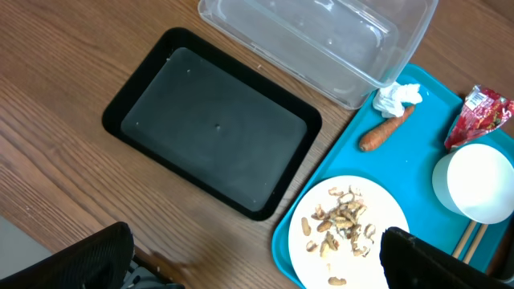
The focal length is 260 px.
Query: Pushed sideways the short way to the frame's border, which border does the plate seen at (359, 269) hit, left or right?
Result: right
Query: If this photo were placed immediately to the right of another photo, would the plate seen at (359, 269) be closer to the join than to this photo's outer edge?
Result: no
